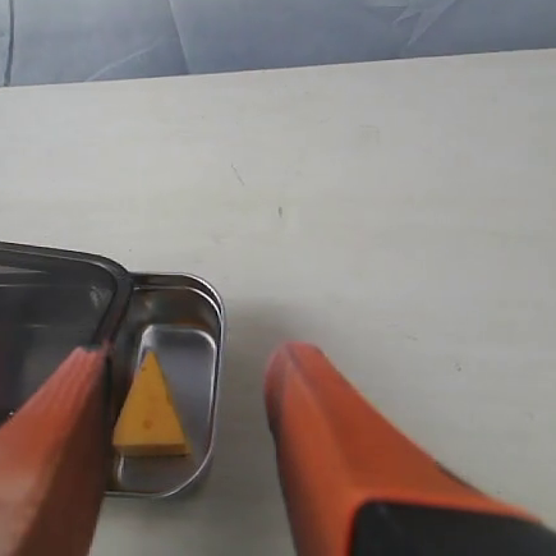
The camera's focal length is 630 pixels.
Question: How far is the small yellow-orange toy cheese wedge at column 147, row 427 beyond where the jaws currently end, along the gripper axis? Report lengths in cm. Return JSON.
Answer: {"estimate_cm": 24.3}

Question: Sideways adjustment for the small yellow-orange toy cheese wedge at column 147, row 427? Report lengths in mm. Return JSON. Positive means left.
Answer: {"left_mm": 30}

